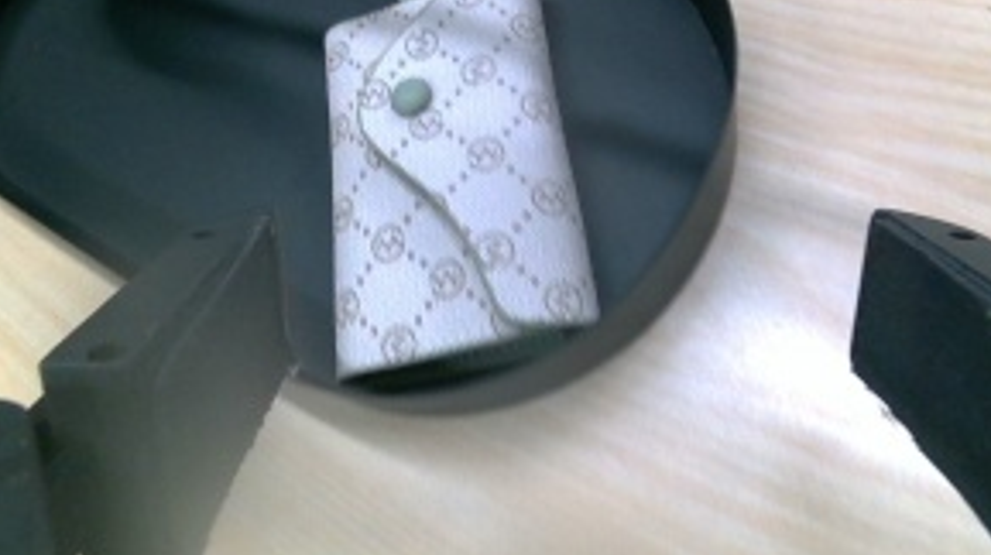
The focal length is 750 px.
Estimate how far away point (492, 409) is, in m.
0.174
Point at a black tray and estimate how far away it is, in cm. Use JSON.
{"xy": [118, 90], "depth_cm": 26.0}
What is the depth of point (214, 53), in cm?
25.1
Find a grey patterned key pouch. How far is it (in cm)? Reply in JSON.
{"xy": [461, 258], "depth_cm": 17.0}
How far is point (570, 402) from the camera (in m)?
0.172
